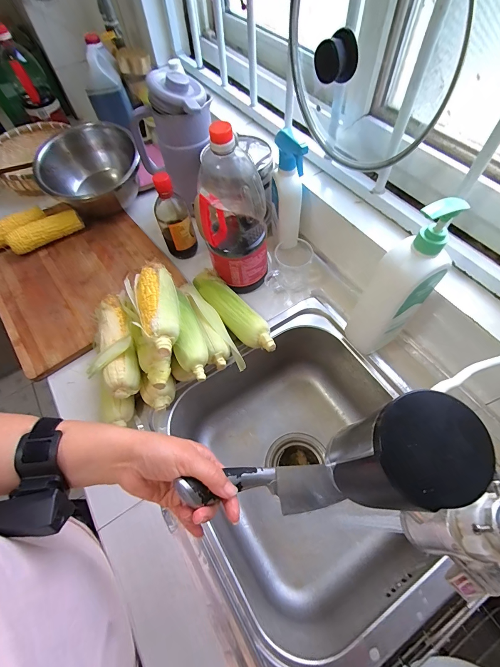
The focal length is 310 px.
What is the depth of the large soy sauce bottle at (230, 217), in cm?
53.9
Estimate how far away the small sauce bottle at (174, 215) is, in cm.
64.6
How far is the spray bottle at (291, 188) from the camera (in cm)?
59.7
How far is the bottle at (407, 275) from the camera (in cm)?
44.7
